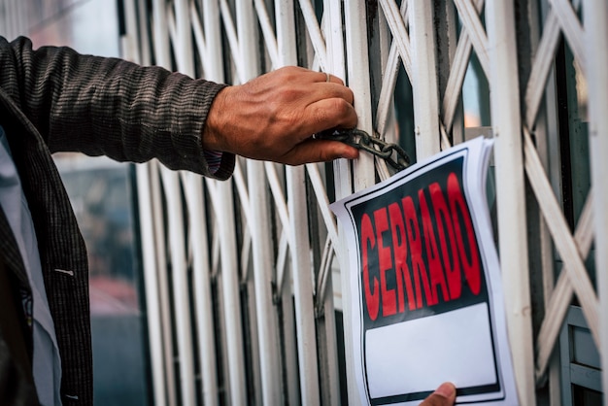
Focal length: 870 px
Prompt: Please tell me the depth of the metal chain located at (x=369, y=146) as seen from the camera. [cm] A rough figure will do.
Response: 68 cm.

